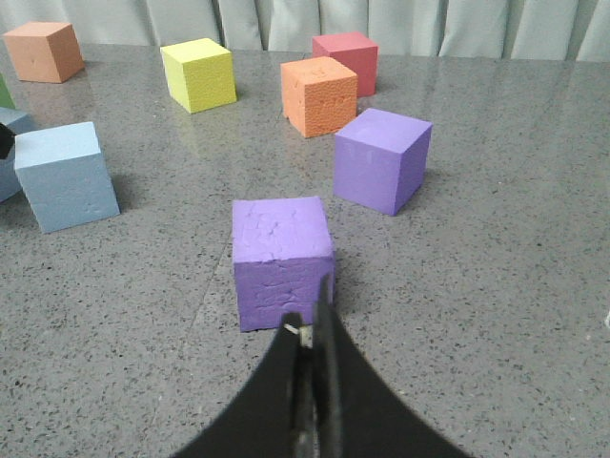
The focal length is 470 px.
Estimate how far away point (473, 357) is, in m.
0.28
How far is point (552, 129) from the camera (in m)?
0.51
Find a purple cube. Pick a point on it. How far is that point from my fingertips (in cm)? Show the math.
Where the fingertips would meet: pixel (314, 346), depth ~ 11.7 cm
Purple cube: pixel (382, 147), depth ~ 35.8 cm
Forward = object depth - fingertip depth = 35.8 - 11.7 = 24.1 cm
Right of the fingertips ~ 5.9 cm
Down from the fingertips ~ -8.6 cm
Distance = sqrt(forward**2 + right**2 + down**2) = sqrt(24.1**2 + 5.9**2 + (-8.6)**2) = 26.3 cm
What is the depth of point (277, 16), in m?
0.69
